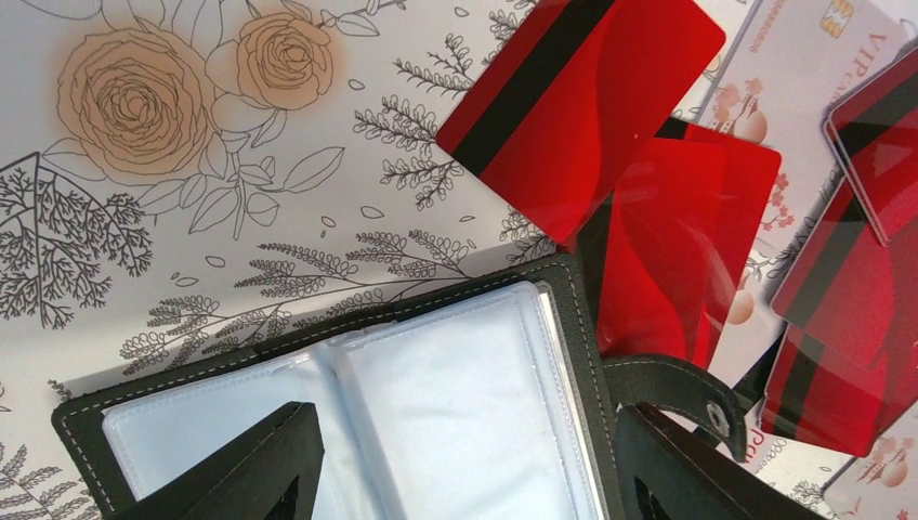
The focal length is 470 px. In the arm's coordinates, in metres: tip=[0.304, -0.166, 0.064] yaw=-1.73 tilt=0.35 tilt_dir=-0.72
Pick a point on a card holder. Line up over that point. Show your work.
Card holder: pixel (463, 390)
Going straight down, the gripper lands at: (441, 354)
Offset right in the image ≈ 0.007 m
Offset up in the image ≈ -0.011 m
Image right, in the arm's axes = (cos(yaw), sin(yaw)) = (cos(-1.73), sin(-1.73)) = (-0.159, -0.987)
Image up, in the arm's axes = (-sin(yaw), cos(yaw)) = (0.987, -0.159)
Move = offset right × image right + offset up × image up = 0.007 × (-0.159, -0.987) + (-0.011) × (0.987, -0.159) = (-0.012, -0.005) m
Target = tip + move = (0.304, -0.166) + (-0.012, -0.005) = (0.292, -0.171) m
Distance to move = √((-0.012)² + (-0.005)²) = 0.013 m
Already lined up (within 0.02 m)? 0.013 < 0.02, so yes
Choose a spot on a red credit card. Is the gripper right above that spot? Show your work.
Red credit card: pixel (601, 62)
Going straight down, the gripper lands at: (441, 354)
Offset right in the image ≈ 0.053 m
Offset up in the image ≈ 0.086 m
Image right, in the arm's axes = (cos(yaw), sin(yaw)) = (cos(-1.73), sin(-1.73)) = (-0.159, -0.987)
Image up, in the arm's axes = (-sin(yaw), cos(yaw)) = (0.987, -0.159)
Move = offset right × image right + offset up × image up = 0.053 × (-0.159, -0.987) + 0.086 × (0.987, -0.159) = (0.076, -0.066) m
Target = tip + move = (0.304, -0.166) + (0.076, -0.066) = (0.380, -0.232) m
Distance to move = √(0.076² + (-0.066)²) = 0.101 m
Lined up (within 0.02 m)? 0.101 ≥ 0.02, so no
